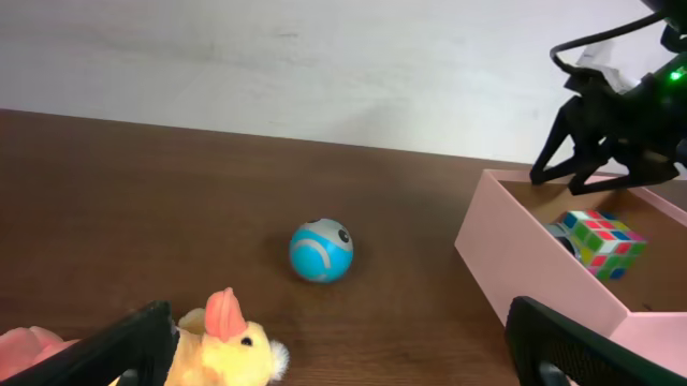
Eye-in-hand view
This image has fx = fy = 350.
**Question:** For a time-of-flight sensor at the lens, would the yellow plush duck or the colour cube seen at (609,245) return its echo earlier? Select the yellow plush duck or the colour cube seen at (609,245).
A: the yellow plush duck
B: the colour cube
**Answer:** A: the yellow plush duck

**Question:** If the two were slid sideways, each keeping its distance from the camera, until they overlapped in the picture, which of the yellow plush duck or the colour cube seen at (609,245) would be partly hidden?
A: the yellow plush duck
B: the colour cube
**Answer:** B: the colour cube

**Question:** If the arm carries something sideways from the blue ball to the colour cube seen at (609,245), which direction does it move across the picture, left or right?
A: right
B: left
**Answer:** A: right

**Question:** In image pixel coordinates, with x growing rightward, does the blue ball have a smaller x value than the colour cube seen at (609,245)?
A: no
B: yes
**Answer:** B: yes

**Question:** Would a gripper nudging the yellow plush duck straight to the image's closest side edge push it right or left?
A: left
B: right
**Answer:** A: left

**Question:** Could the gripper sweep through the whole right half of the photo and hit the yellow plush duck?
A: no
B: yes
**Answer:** A: no

